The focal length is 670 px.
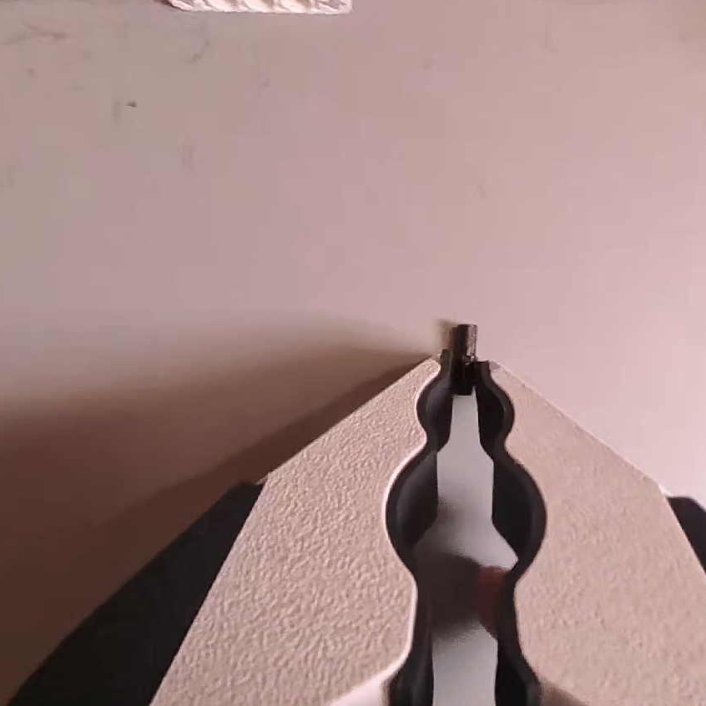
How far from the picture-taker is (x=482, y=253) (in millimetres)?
158

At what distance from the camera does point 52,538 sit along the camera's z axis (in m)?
0.160

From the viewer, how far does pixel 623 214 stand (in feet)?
0.508

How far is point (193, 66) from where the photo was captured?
17.0cm

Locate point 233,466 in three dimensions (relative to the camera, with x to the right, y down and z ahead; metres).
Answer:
(-0.025, 0.027, 0.158)

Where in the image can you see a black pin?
(463, 349)

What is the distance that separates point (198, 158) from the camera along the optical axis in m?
0.168

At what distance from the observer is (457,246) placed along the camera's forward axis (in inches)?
6.23

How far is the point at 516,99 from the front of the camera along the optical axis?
0.161m

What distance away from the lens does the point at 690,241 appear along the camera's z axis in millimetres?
152
